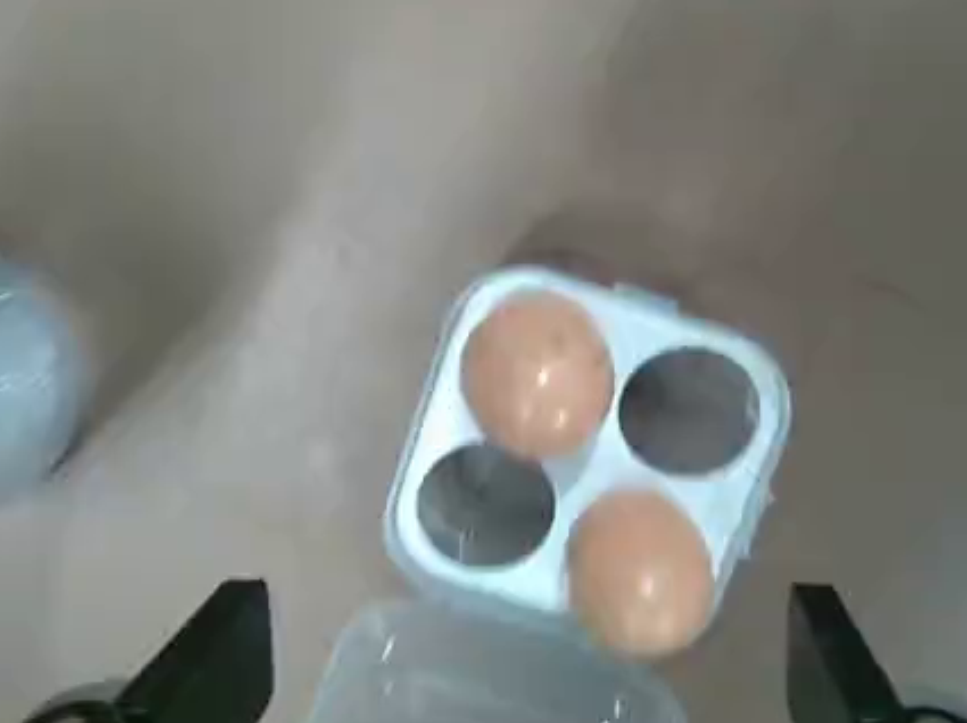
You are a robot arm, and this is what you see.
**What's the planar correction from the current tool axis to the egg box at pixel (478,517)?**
Left: 2.5 centimetres, then down: 2.7 centimetres.

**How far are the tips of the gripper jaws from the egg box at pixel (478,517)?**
About 12.0 centimetres.

